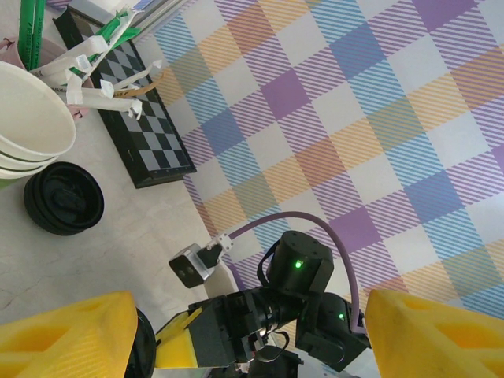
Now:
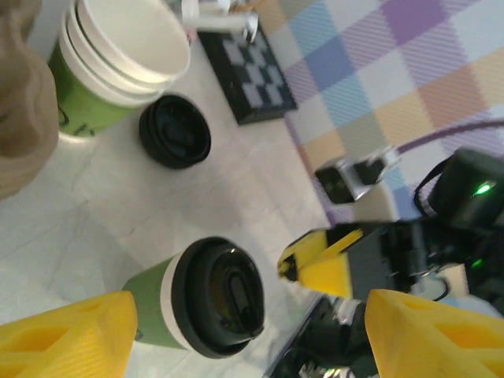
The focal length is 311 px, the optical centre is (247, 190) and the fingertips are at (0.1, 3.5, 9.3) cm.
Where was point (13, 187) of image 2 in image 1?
out of view
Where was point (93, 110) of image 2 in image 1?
out of view
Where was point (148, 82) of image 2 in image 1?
[30, 160]
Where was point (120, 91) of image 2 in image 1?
[2, 168]
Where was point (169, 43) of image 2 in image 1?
[55, 122]
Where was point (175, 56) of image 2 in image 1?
[60, 134]
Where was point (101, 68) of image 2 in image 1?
out of view
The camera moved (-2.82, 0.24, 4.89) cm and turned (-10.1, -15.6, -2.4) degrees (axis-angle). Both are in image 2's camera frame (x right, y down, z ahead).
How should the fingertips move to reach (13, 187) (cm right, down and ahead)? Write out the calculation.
Same point in image 1: out of view, so can't triangulate
Estimated depth ≈ 19.1 cm
Right of the camera ≈ -14.6 cm
Down from the camera ≈ -0.1 cm
From the fingertips = (right, down, depth) - fingertips = (-14.6, -0.1, 19.1) - (0.1, 3.5, 9.3) = (-14.7, -3.6, 9.8) cm
Is that point where the fingertips would close? no
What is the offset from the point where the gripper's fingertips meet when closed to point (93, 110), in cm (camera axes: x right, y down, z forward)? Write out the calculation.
Same point in image 1: out of view, so can't triangulate
Estimated depth ≈ 25.2 cm
Right of the camera = (x - centre x) * depth / focal length = (93 - 247) * 25.2 / 311 = -12.5 cm
Down from the camera = (y - centre y) * depth / focal length = (110 - 190) * 25.2 / 311 = -6.5 cm
From the fingertips = (right, down, depth) - fingertips = (-12.5, -6.5, 25.2) - (0.1, 3.5, 9.3) = (-12.6, -10.0, 15.9) cm
Is that point where the fingertips would close? no
